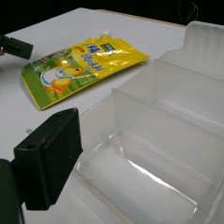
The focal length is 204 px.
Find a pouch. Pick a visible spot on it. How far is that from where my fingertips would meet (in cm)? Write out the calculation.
Where the fingertips would meet: pixel (154, 123), depth ≈ 11.2 cm
Pouch: pixel (81, 60), depth ≈ 35.3 cm
Forward = object depth - fingertip depth = 35.3 - 11.2 = 24.1 cm
Right of the fingertips ≈ -10.8 cm
Down from the fingertips ≈ -9.7 cm
Straight-line distance = sqrt(forward^2 + right^2 + down^2) = sqrt(24.1^2 + (-10.8)^2 + (-9.7)^2) = 28.1 cm
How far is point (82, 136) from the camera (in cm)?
20.8
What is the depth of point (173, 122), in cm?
18.1
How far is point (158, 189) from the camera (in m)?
0.194
